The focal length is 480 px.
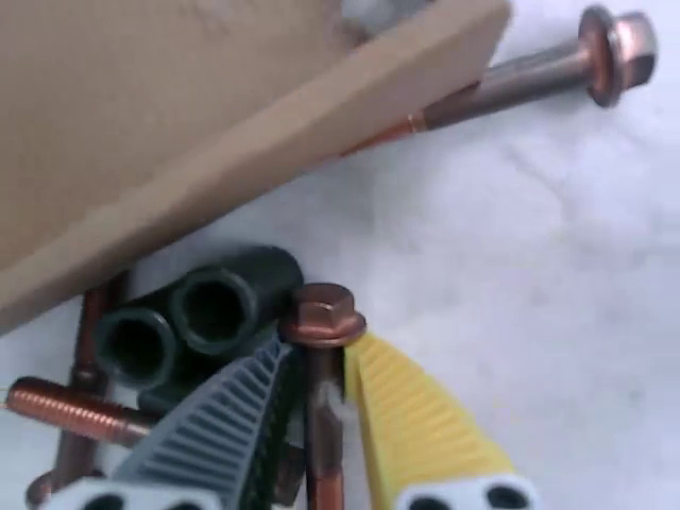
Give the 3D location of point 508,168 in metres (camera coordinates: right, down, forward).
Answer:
(0.041, -0.021, 0.116)

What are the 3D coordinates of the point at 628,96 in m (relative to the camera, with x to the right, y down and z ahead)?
(0.067, -0.037, 0.112)

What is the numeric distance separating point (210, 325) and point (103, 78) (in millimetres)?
66

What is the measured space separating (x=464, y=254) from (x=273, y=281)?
48 mm

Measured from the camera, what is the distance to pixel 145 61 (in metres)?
0.116

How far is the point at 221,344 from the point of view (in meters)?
0.105

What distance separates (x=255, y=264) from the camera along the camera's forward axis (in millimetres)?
110

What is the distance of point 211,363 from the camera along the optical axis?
0.121 meters

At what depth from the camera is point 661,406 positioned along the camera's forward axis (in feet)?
0.408

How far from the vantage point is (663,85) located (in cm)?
11.1

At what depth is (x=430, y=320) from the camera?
0.121m

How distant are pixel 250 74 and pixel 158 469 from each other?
8.8 cm

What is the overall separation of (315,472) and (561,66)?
10.8cm

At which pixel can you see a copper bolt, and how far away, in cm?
(323,319), 10.8 cm

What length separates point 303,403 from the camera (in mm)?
115
